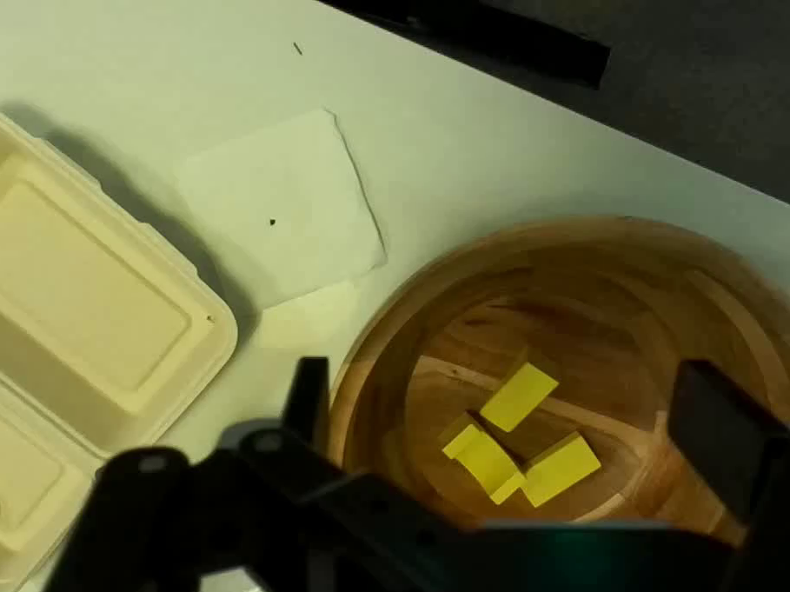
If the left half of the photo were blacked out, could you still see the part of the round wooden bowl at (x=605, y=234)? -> yes
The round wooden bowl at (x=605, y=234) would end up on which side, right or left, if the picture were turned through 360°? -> right
